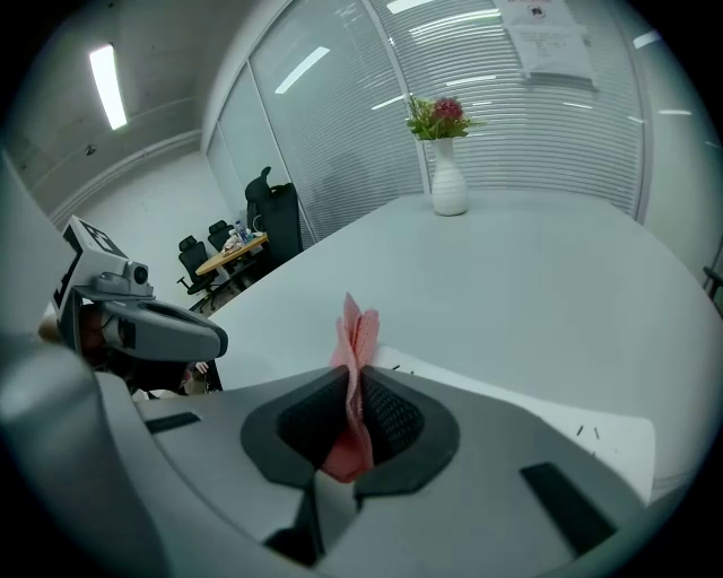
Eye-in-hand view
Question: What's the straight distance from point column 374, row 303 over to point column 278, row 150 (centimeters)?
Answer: 175.0 centimeters

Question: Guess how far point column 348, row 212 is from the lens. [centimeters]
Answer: 124.1 centimeters

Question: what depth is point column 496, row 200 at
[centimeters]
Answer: 46.0 centimeters

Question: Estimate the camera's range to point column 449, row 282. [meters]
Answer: 0.215 meters

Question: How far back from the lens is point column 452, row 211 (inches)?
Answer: 16.3 inches

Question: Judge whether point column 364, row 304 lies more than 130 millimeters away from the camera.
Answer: yes

